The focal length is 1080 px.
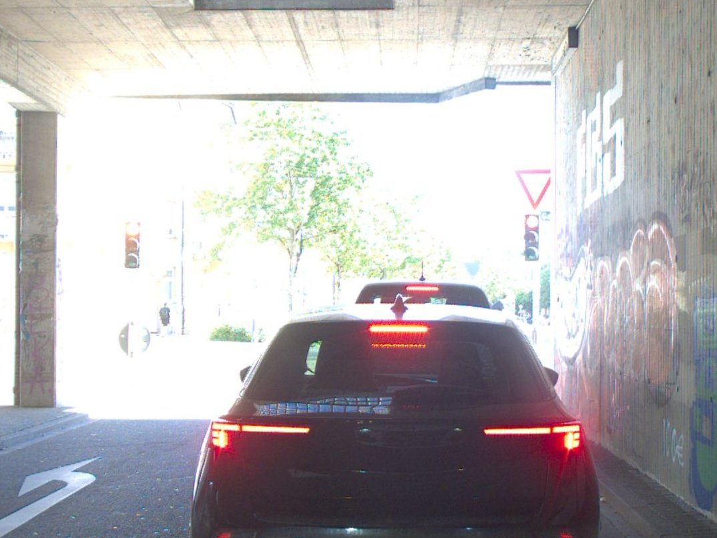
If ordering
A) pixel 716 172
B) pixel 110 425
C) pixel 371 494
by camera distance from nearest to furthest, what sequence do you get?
pixel 371 494, pixel 716 172, pixel 110 425

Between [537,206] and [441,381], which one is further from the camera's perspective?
[537,206]

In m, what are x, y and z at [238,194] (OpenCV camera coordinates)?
(-6.23, -3.70, 57.63)

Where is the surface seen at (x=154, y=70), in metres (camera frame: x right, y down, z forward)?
(-2.89, -2.69, 15.87)

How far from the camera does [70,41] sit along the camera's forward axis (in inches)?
562

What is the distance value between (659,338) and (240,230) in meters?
50.6

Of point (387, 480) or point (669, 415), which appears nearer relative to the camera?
point (387, 480)

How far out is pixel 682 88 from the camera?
8465mm

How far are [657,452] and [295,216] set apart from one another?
148ft

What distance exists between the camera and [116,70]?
1578 cm

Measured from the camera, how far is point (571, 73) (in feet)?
46.9

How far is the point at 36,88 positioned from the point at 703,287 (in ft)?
33.1

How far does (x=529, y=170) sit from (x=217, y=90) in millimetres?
5847

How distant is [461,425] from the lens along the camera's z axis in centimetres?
429

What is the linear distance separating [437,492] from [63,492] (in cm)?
573

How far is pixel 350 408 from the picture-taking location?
441 centimetres

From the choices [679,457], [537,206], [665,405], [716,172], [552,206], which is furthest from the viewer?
[537,206]

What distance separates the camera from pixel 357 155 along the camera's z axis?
57467 millimetres

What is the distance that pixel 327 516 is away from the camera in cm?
423

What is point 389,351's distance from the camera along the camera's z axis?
4.85 meters

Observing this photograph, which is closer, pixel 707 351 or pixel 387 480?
pixel 387 480

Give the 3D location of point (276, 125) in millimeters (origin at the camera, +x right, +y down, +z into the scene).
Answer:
(-4093, -6830, 54905)

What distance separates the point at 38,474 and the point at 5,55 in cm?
578
